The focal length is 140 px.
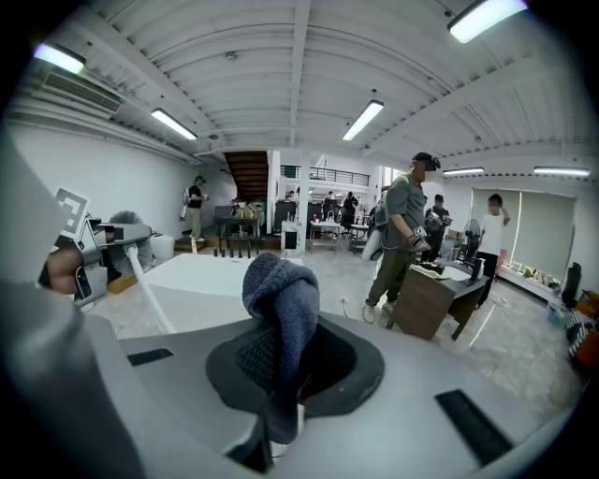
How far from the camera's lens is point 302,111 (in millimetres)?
2069

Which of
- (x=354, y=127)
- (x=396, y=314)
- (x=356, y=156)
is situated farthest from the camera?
(x=356, y=156)

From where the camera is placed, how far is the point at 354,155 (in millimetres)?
3520

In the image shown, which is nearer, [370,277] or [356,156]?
[370,277]

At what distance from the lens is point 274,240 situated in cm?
389.3

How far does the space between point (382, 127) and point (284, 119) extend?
203.1 centimetres

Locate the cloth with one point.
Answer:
[280,314]

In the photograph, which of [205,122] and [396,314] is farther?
[205,122]

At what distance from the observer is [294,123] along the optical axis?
2.244 metres

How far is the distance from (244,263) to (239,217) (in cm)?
267.5

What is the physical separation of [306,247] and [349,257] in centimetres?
127.9

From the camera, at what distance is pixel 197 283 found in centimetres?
92.1

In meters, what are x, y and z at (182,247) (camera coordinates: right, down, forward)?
(-3.286, 0.178, 3.258)

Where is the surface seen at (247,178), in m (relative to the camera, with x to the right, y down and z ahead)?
(-1.922, -2.294, 4.729)

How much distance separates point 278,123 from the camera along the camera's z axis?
2.506 metres

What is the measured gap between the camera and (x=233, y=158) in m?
3.871

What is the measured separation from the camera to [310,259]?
3.269 meters

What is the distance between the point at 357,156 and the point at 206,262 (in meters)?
4.313

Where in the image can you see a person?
[401,238]
